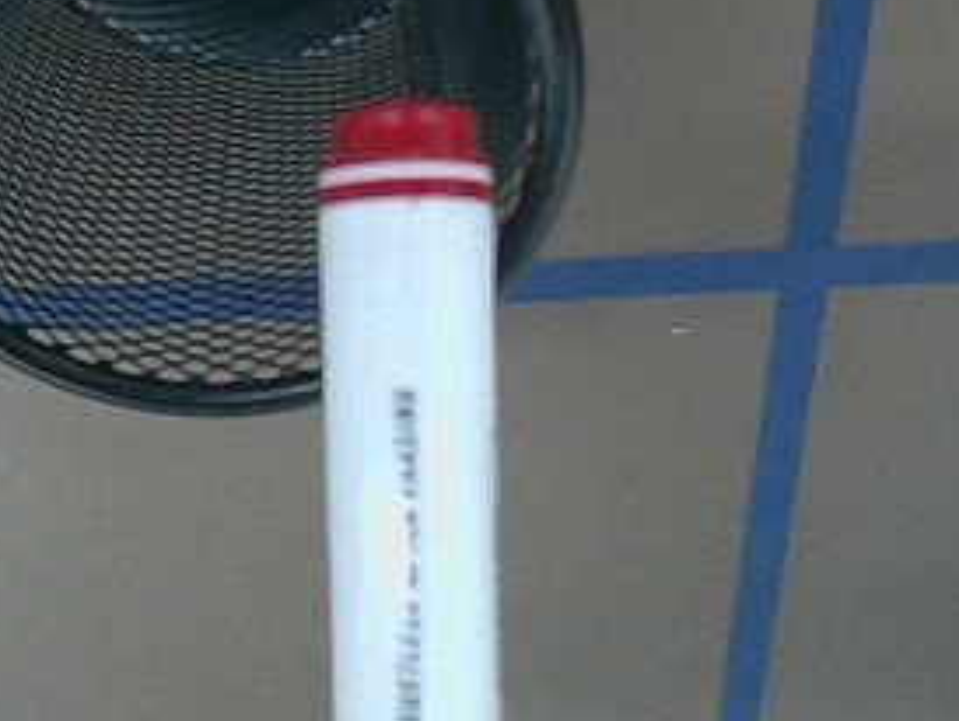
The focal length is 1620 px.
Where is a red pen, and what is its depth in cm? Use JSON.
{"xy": [414, 673], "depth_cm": 12.6}
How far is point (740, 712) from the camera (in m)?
0.402
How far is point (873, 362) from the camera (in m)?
0.336
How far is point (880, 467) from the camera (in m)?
0.354
